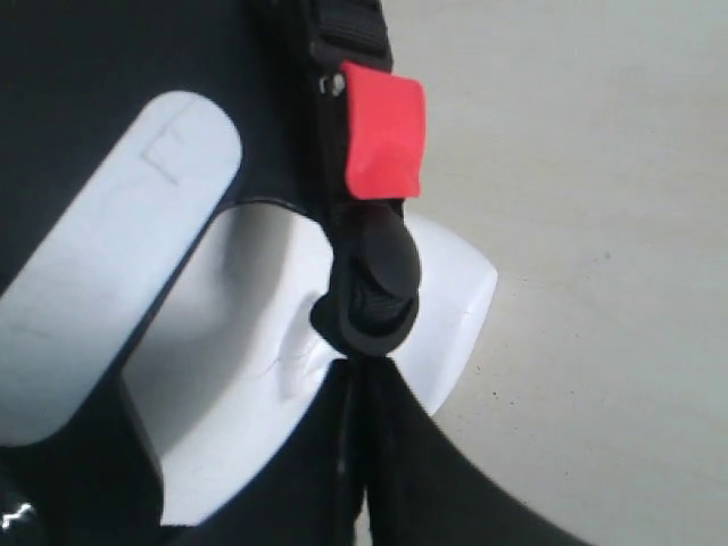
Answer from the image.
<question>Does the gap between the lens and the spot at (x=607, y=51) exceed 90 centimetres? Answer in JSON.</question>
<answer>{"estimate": false}</answer>
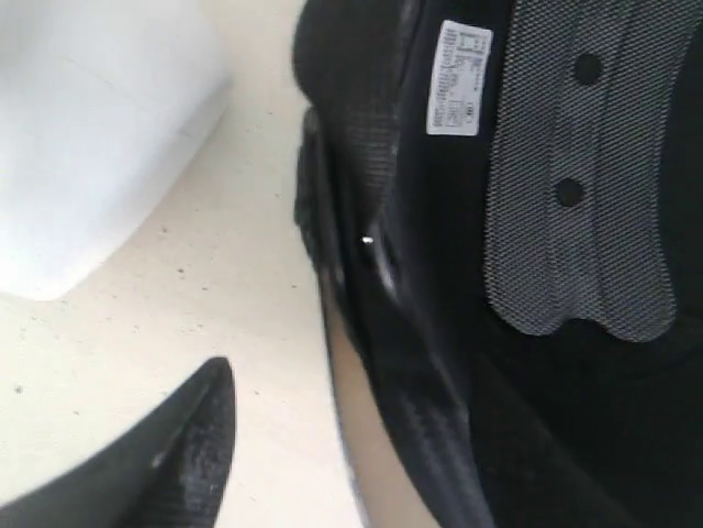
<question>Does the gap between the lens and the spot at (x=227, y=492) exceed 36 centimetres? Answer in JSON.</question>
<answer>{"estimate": false}</answer>
